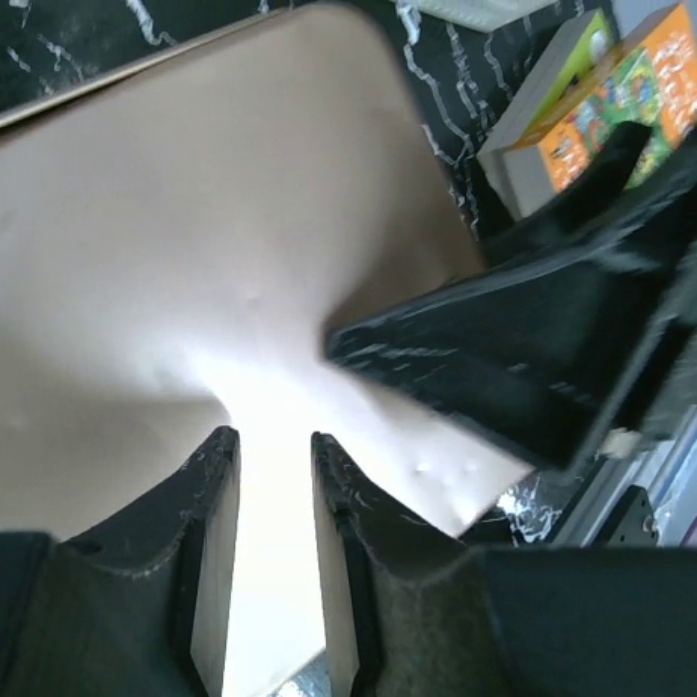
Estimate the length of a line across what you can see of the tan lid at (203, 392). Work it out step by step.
Physical size: about 19.0 cm
Opposite edges: (75, 105), (318, 649)
Apparent size = sqrt((318 - 75)^2 + (649 - 105)^2) = 596 px
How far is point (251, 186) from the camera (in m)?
0.176
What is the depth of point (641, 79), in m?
0.346
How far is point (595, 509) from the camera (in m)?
0.454
